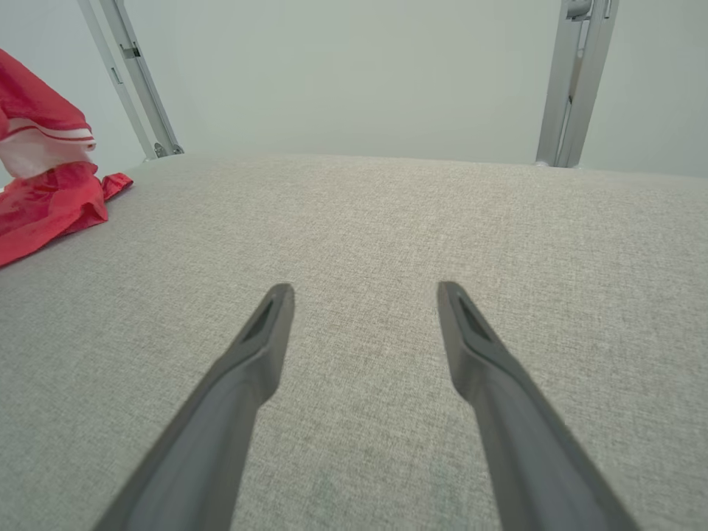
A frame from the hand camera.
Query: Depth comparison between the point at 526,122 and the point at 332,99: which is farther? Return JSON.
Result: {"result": "point at 332,99"}
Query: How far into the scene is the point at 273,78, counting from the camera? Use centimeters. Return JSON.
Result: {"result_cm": 81.2}
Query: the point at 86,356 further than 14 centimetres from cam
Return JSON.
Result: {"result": true}
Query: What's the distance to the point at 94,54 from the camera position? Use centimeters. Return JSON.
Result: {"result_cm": 78.8}
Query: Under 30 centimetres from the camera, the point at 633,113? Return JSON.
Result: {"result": false}
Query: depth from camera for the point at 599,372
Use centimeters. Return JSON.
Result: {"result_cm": 17.0}
